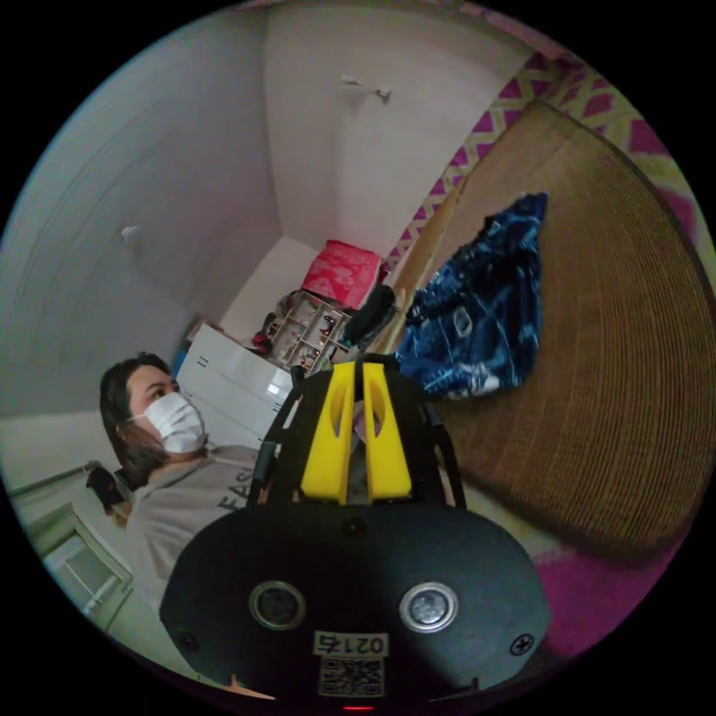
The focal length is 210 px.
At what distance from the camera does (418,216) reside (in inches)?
85.20

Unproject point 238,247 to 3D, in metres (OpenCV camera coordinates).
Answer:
(-2.067, -1.980, 2.920)

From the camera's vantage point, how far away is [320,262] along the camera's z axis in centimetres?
336.8

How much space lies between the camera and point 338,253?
3348 mm

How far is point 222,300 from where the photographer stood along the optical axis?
10.892 ft

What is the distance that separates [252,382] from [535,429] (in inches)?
125.53

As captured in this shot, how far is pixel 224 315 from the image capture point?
358.5 cm

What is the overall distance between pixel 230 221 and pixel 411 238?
2702 millimetres

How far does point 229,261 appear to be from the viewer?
2930 mm

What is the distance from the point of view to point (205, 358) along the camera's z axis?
271.9 cm

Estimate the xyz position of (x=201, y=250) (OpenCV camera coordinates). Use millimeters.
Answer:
(-2275, -1627, 2252)

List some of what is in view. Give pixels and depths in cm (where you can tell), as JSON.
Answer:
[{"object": "cluttered shelf", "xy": [305, 335], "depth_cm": 352.9}, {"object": "blue long sleeve", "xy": [477, 313]}, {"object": "woven mat", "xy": [596, 388]}]

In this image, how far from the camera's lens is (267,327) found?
3.449 metres

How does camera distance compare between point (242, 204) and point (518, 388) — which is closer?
point (518, 388)

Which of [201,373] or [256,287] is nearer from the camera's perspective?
[201,373]

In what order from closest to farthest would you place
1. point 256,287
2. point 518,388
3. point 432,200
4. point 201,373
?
1. point 518,388
2. point 432,200
3. point 201,373
4. point 256,287

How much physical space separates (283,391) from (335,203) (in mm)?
2851

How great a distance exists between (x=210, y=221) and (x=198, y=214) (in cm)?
25.8
